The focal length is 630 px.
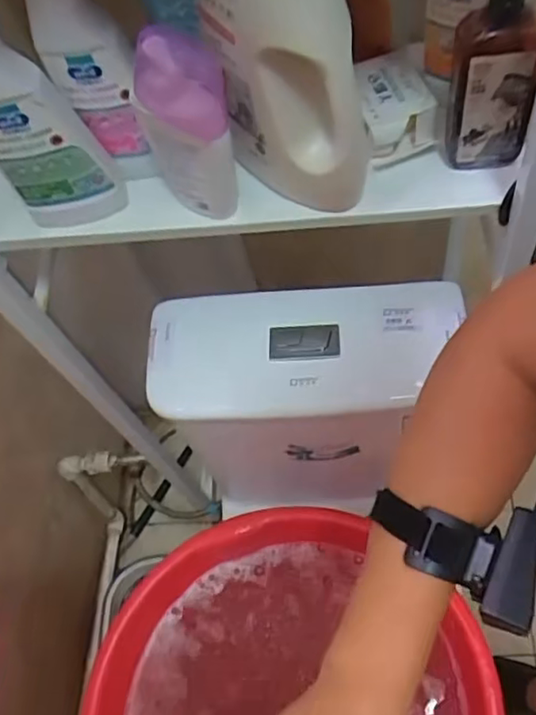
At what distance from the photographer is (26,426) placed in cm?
113.9

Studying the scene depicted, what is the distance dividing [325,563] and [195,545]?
178 millimetres

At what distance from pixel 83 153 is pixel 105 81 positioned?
0.063 m

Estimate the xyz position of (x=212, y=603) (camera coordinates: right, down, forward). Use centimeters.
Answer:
(-7.4, 33.8, 86.1)

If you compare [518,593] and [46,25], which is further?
[46,25]

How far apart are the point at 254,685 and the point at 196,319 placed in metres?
0.473

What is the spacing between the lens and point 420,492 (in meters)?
0.373

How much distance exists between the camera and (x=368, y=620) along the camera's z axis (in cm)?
35.1

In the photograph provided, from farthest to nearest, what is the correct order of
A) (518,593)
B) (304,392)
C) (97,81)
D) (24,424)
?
(24,424)
(304,392)
(97,81)
(518,593)

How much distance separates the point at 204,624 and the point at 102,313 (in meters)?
0.580

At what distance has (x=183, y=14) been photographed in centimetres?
58.7

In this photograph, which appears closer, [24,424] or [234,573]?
[234,573]

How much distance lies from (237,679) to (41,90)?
695 millimetres

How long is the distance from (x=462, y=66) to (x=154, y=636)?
2.498 ft

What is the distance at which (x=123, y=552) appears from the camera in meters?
1.485

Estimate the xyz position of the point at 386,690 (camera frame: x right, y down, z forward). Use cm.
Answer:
(6.6, 18.4, 33.4)

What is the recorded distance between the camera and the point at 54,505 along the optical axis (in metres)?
1.229

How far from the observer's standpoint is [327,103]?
533 millimetres

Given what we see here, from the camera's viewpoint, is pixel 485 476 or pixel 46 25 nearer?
pixel 485 476

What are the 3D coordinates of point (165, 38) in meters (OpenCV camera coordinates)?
(-0.071, -0.228, 0.483)

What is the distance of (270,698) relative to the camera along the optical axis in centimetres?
78.8

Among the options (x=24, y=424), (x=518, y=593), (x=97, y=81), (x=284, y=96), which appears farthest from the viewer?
(x=24, y=424)

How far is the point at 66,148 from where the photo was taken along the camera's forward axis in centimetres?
58.2
